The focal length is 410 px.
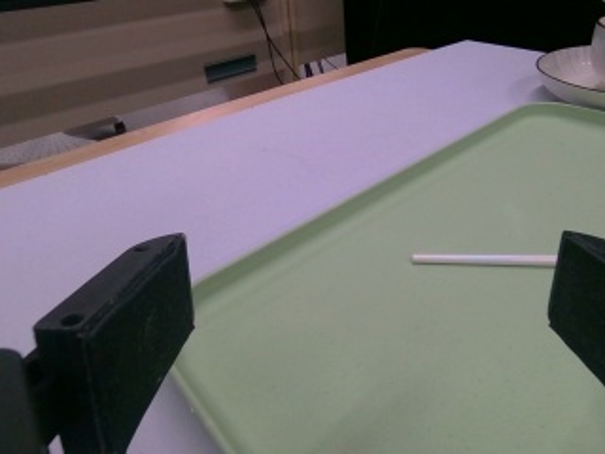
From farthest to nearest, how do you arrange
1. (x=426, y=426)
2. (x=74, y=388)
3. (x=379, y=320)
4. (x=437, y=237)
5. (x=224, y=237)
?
1. (x=224, y=237)
2. (x=437, y=237)
3. (x=379, y=320)
4. (x=426, y=426)
5. (x=74, y=388)

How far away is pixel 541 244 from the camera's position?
0.716 feet

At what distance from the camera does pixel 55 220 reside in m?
0.289

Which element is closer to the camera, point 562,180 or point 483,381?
point 483,381

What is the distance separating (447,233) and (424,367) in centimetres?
9.5

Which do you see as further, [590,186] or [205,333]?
[590,186]

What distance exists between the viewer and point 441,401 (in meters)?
0.152

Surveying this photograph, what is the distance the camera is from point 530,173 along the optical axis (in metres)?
0.281

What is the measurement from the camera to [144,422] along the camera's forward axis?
160 millimetres

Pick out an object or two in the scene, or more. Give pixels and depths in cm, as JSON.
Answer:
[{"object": "loose chopstick", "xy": [490, 258], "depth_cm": 21.3}, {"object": "tray", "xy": [379, 360], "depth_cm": 17.0}]

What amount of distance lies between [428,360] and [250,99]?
0.407 metres

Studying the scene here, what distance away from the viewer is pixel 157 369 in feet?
0.262

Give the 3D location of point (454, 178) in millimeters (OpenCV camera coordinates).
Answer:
(108, -34, 284)

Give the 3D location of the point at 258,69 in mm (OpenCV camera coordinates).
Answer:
(-159, -573, 1498)

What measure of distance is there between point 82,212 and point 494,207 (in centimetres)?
27.9

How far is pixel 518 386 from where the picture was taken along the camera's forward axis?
15.3cm

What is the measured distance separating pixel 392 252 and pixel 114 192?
21.5cm

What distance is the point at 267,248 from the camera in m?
0.226
